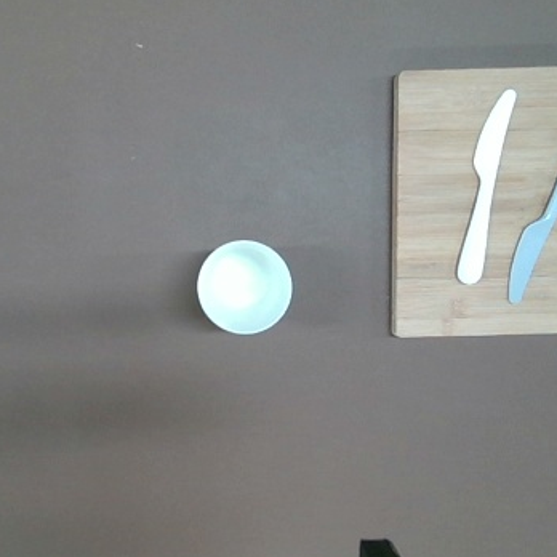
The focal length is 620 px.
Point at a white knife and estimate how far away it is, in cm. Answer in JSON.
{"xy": [493, 132], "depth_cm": 55.0}
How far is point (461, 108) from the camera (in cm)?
54.8
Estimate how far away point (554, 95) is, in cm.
54.7
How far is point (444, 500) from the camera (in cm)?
61.7
